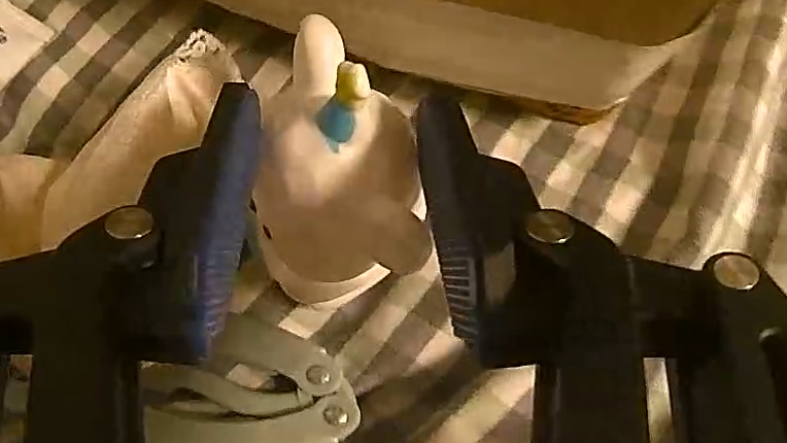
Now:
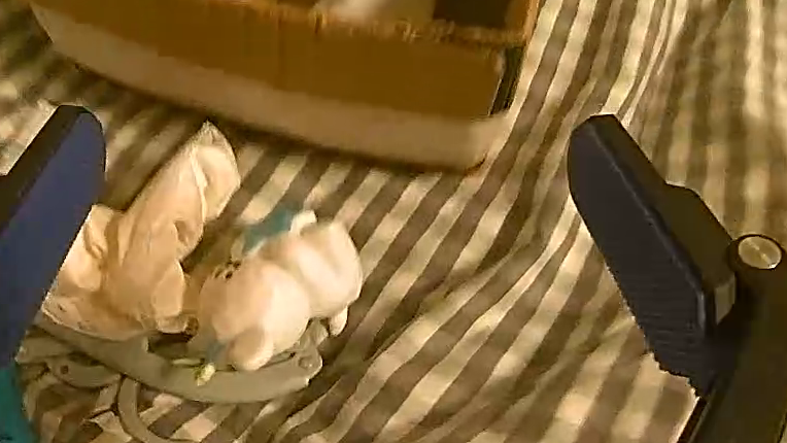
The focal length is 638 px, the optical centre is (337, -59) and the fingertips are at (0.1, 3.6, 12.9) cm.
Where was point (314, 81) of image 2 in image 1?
out of view
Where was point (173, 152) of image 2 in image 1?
[152, 68]
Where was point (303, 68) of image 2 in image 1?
out of view
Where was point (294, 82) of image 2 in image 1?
out of view
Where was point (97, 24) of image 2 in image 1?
out of view
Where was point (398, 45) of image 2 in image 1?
out of view
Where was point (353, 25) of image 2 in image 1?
out of view
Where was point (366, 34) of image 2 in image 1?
out of view
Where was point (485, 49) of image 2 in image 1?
out of view
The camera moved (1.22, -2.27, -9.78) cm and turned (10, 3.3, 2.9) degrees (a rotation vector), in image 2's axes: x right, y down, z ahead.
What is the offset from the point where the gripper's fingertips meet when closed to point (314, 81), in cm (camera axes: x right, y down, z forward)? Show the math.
Match in image 1: out of view, so can't triangulate
Depth ~ 22.8 cm
Right of the camera = (x - centre x) * depth / focal length = (314 - 337) * 22.8 / 638 = -0.8 cm
Down from the camera = (y - centre y) * depth / focal length = (81 - (-59)) * 22.8 / 638 = 5.0 cm
From the fingertips = (right, down, depth) - fingertips = (-0.8, 5.0, 22.8) - (0.1, 3.6, 12.9) = (-0.9, 1.4, 9.9) cm
If I closed now, would that point be between the fingertips? no
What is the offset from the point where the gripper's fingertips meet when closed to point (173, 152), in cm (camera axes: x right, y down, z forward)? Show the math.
Match in image 1: (152, 68)
Lens distortion: too large to triangulate
Depth ~ 28.2 cm
Right of the camera ~ -7.7 cm
Down from the camera ~ 9.9 cm
From the fingertips = (right, down, depth) - fingertips = (-7.7, 9.9, 28.2) - (0.1, 3.6, 12.9) = (-7.8, 6.3, 15.3) cm
If I closed now, would that point be between the fingertips? no
